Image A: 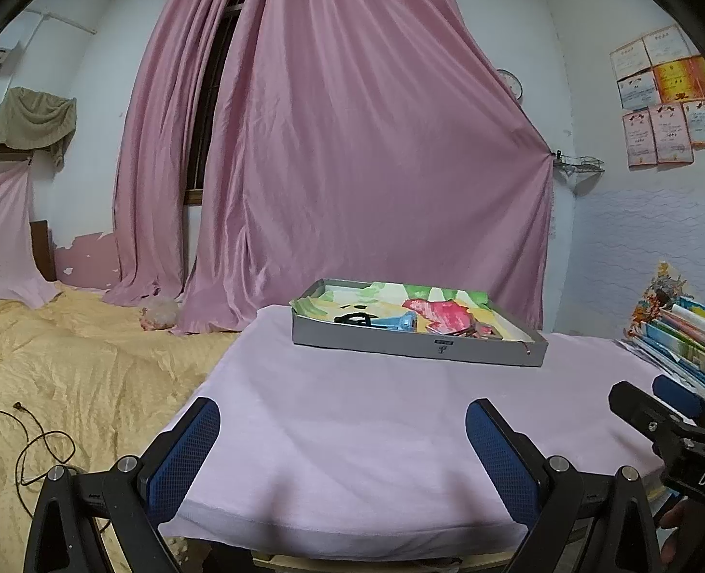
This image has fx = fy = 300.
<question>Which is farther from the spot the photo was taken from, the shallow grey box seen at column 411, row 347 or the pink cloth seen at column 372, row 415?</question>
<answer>shallow grey box</answer>
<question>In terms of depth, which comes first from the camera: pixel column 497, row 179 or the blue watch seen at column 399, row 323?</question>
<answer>blue watch seen at column 399, row 323</answer>
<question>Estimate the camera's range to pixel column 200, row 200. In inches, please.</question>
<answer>50.9</answer>
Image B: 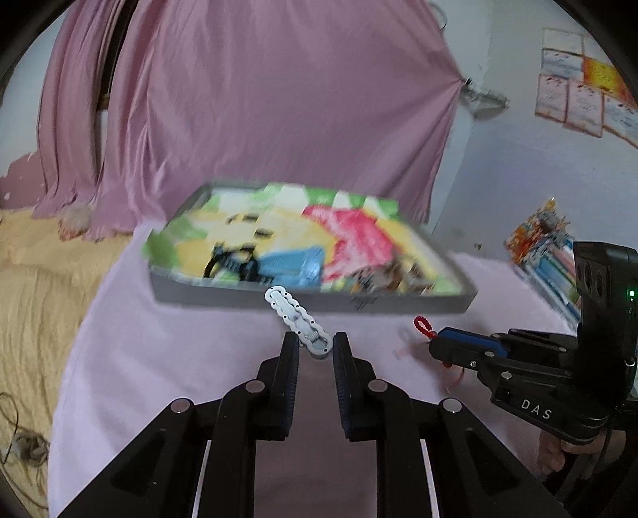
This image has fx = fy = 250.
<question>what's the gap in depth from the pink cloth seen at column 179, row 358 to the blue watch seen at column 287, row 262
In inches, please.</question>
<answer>3.3</answer>
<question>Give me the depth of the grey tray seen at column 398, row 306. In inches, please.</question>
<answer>8.9</answer>
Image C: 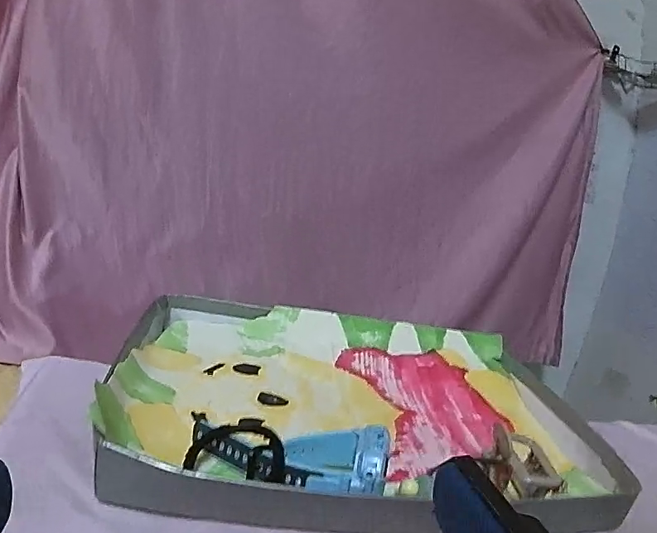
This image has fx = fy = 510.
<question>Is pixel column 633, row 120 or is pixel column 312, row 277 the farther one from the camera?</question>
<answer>pixel column 633, row 120</answer>
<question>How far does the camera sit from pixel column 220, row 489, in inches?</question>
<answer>8.4</answer>
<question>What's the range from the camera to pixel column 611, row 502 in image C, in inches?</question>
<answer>10.5</answer>
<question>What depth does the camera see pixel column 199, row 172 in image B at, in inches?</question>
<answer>30.8</answer>
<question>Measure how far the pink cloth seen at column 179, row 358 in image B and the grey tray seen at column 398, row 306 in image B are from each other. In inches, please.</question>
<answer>7.6</answer>
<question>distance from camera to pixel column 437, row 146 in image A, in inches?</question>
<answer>44.7</answer>
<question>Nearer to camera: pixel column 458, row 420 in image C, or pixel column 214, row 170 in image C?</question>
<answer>pixel column 458, row 420 in image C</answer>
